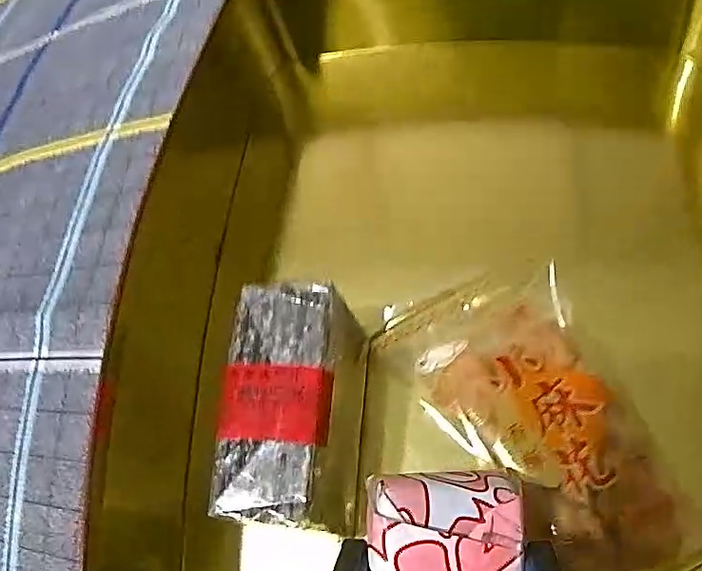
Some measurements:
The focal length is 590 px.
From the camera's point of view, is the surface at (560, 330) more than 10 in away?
no
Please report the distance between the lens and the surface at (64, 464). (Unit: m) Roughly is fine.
0.18 m
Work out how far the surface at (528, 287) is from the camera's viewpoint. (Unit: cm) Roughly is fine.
16 cm
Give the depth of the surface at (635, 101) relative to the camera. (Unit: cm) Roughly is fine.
19 cm
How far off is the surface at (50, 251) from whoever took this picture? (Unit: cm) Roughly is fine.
23 cm
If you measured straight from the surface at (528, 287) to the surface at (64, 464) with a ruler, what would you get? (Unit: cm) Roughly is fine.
17 cm
